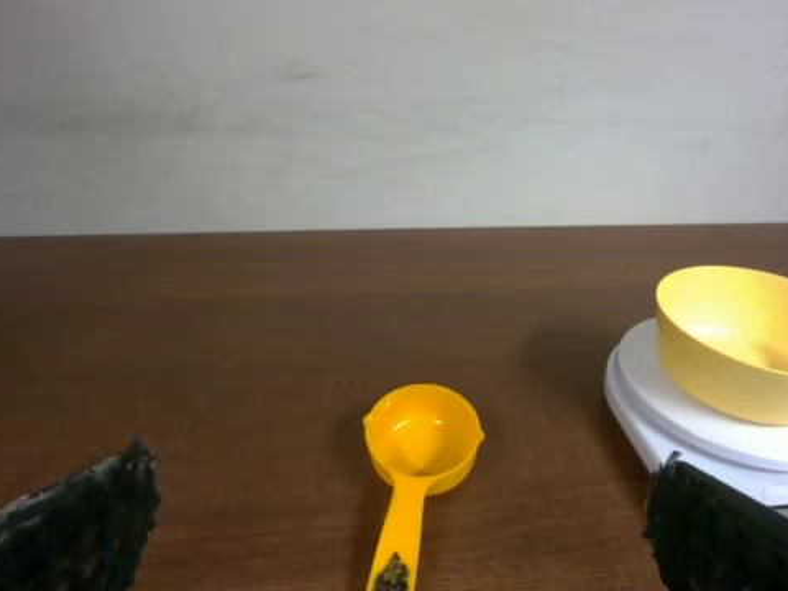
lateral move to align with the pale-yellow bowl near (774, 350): 242 mm right.
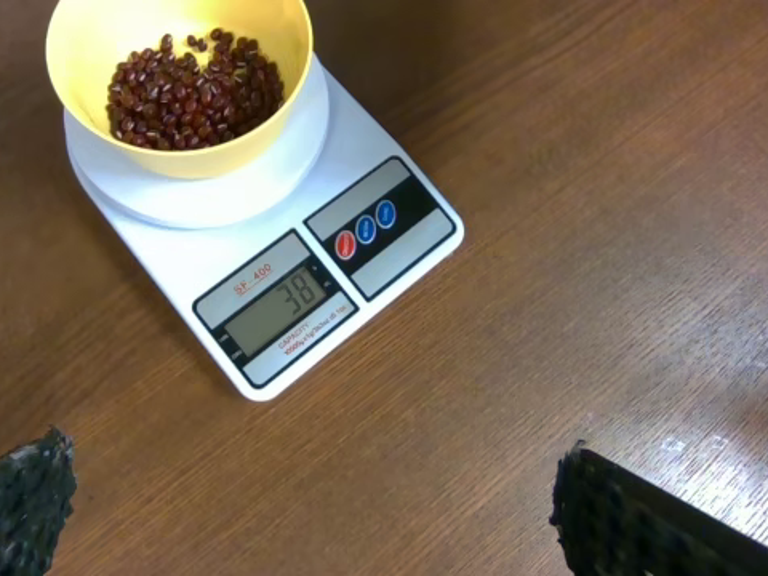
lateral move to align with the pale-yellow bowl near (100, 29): 110 mm left.
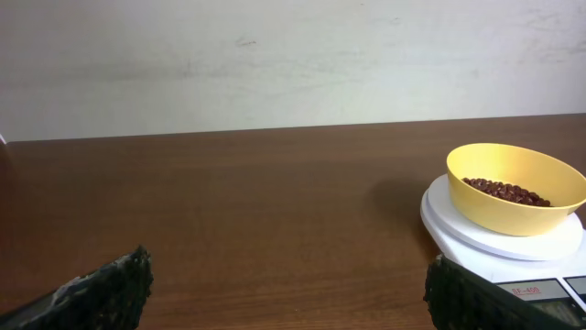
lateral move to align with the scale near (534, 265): 223 mm right.
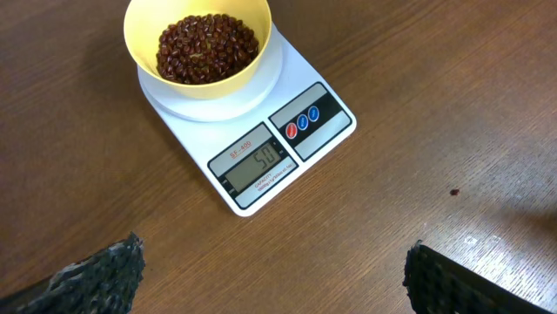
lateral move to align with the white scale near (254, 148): 23 mm left.
